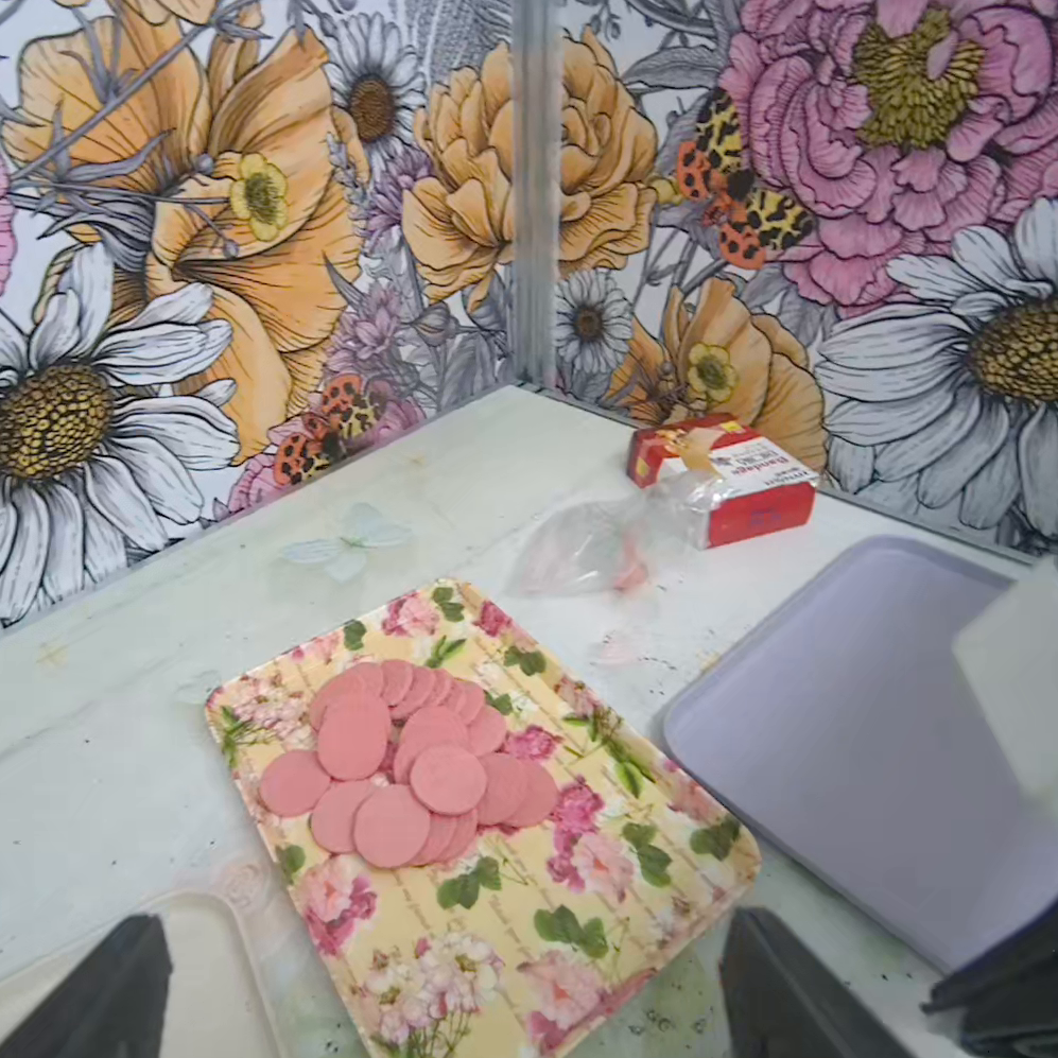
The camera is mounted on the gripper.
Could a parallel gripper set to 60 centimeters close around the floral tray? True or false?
true
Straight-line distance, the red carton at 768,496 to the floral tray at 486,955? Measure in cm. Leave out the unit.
41.2
